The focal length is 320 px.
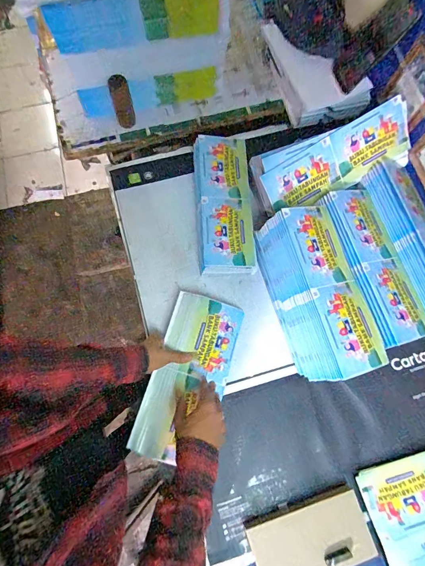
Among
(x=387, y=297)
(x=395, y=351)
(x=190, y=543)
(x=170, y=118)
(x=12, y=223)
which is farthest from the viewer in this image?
(x=12, y=223)

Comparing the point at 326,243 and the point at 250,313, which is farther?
the point at 250,313

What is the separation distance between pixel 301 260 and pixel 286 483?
1.370 ft

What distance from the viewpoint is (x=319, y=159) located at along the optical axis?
64.7 cm

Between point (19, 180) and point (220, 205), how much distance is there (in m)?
1.507

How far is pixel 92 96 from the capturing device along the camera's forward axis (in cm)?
71.9

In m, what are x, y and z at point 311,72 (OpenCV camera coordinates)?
(0.237, -0.504, 0.784)

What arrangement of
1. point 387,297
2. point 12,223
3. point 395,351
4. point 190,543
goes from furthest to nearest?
point 12,223
point 395,351
point 387,297
point 190,543

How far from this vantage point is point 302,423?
0.625m

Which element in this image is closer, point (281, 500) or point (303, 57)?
point (281, 500)

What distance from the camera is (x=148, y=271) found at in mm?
698

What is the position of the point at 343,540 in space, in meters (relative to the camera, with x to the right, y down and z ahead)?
(0.224, 0.443, 0.533)

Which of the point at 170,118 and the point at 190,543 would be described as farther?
the point at 170,118

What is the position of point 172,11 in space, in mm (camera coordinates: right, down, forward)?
(-74, -505, 606)

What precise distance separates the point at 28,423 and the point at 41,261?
1399mm

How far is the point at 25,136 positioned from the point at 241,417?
6.255ft

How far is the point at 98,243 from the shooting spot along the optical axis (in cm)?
160.0

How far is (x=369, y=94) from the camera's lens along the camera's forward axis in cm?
73.4

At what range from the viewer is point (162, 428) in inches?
22.37

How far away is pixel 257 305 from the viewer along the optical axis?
0.688 metres

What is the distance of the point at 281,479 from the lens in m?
0.586

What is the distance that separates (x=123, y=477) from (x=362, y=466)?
0.439m

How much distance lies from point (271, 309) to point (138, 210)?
376 mm
